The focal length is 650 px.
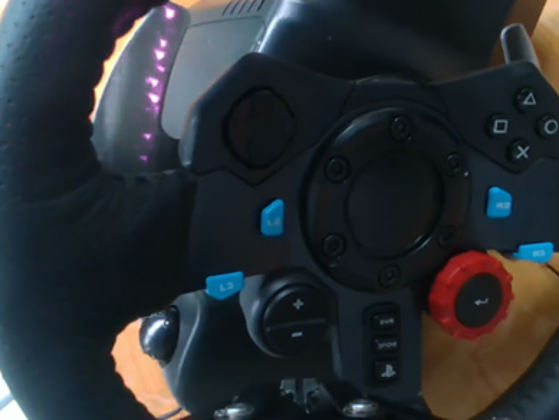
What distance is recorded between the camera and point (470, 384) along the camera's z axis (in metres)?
0.365

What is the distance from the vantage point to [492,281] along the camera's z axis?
0.727 feet

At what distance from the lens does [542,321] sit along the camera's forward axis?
349 mm

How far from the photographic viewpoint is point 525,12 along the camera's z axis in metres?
0.323

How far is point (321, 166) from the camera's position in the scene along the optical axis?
19.7cm

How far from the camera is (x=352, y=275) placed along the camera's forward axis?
20.9 centimetres

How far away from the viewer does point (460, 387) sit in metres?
0.367

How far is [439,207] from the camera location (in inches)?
8.45

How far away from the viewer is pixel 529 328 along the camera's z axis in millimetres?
352
